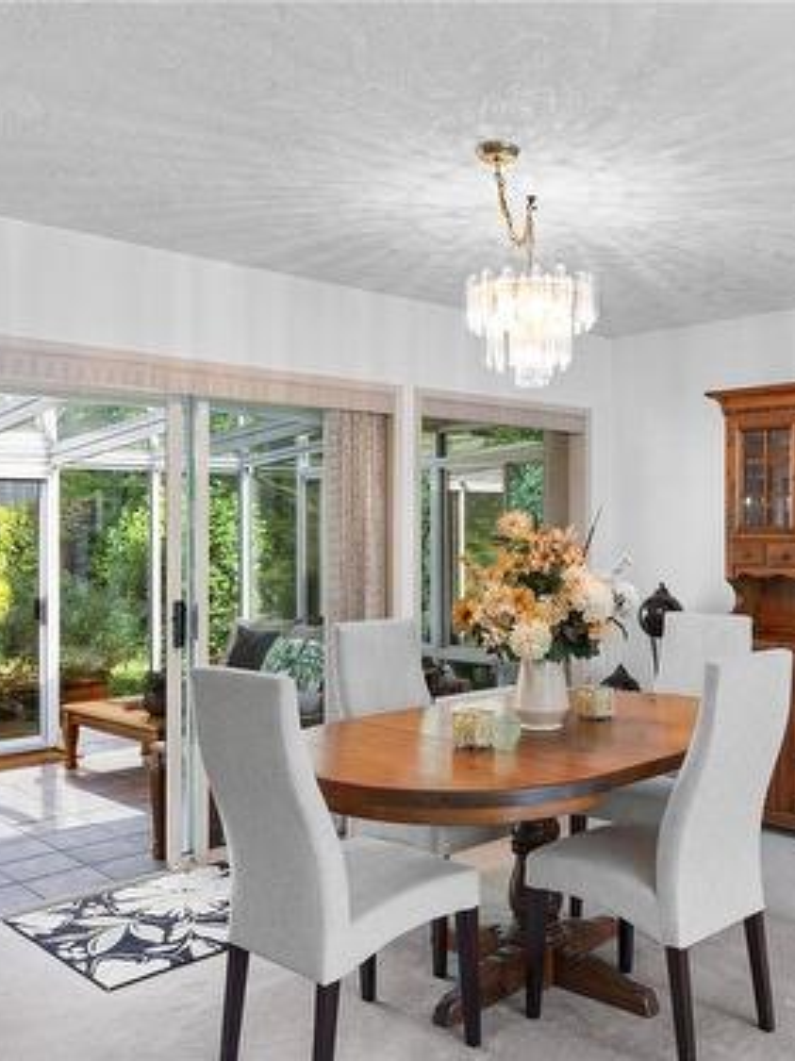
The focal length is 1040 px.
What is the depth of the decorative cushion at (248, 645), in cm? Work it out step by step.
Edges: (260, 621), (245, 669)
True span ~ 23.1 cm
Span in pixels = sqrt((260 - 245)**2 + (669 - 621)**2) = 50 px
Distance from the camera = focal length * true span / span in pixels = 1040 * 23.1 / 50 = 480.5 cm
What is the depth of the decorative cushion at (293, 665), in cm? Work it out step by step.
Edges: (262, 664), (325, 664)
True span ~ 30.0 cm
Span in pixels = 325 - 262 = 63 px
Distance from the camera = focal length * true span / span in pixels = 1040 * 30.0 / 63 = 495.2 cm
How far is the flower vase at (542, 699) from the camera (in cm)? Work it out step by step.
Edges: (542, 660), (542, 731)
True span ~ 23.1 cm
Span in pixels = 731 - 660 = 71 px
Distance from the camera = focal length * true span / span in pixels = 1040 * 23.1 / 71 = 338.4 cm
